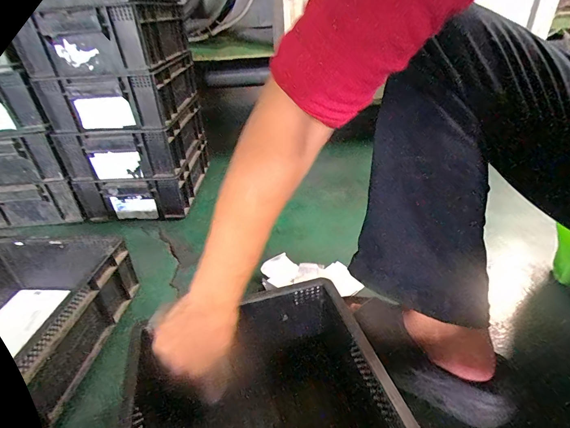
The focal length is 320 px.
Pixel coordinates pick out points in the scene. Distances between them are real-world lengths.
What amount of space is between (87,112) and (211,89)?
41.7cm

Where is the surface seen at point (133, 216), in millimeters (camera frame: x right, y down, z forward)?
(-369, 5, 775)

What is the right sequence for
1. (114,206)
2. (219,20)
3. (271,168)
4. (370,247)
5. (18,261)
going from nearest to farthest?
(271,168) < (370,247) < (18,261) < (114,206) < (219,20)

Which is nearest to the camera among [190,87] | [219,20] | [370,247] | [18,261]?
[370,247]

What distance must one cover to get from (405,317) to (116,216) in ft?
2.227

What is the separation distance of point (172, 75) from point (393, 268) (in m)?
0.627

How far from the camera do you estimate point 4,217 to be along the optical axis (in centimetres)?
75.1

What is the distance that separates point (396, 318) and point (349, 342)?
0.067 m

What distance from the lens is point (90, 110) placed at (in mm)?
660

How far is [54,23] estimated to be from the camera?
52.9 cm

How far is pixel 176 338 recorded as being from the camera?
1.055 ft

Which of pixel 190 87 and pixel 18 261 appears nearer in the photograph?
pixel 18 261

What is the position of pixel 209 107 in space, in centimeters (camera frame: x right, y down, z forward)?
(-23.0, -32.6, 97.6)

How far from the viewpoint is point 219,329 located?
33.1 cm

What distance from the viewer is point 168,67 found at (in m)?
0.684

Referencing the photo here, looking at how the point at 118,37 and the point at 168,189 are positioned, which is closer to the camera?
the point at 118,37

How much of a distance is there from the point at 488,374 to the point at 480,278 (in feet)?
0.342

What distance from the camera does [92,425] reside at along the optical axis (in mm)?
373

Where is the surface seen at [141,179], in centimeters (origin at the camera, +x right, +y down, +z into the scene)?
(-32.3, -7.8, 71.7)

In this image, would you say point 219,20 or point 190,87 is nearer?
point 190,87

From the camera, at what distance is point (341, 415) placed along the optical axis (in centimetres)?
37.5

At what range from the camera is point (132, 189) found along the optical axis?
72.5 centimetres

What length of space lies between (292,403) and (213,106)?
869mm
